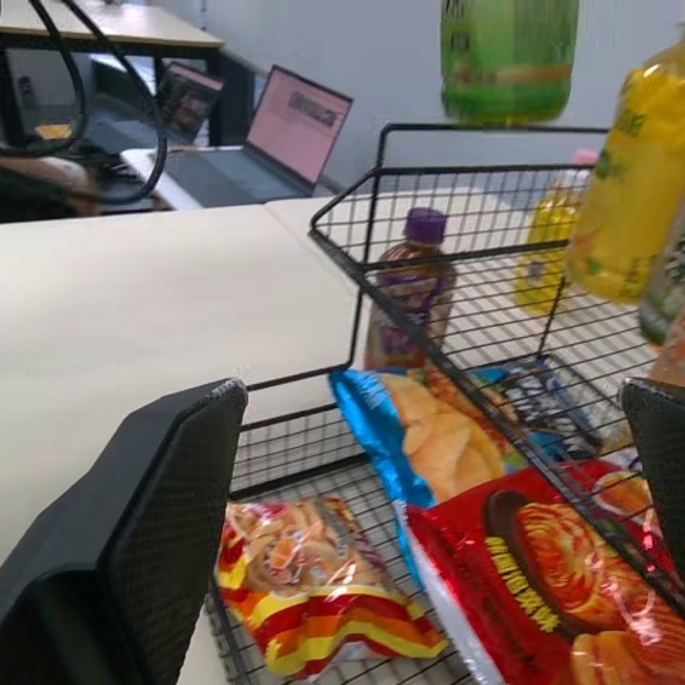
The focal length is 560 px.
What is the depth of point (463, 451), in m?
0.301
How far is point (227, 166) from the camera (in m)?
1.228
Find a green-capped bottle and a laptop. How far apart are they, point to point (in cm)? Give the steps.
Green-capped bottle: at (507, 49), depth ≈ 24.9 cm
Laptop: at (300, 114), depth ≈ 121.2 cm
Offset across the image ≈ 45.4 cm
Depth offset = 121.2 - 24.9 = 96.3 cm
Total distance = √(offset across the image² + depth offset²) = √(45.4² + 96.3²) = 106.5 cm
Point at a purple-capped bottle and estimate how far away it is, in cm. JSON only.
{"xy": [421, 288], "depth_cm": 39.2}
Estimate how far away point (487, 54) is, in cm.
25.2
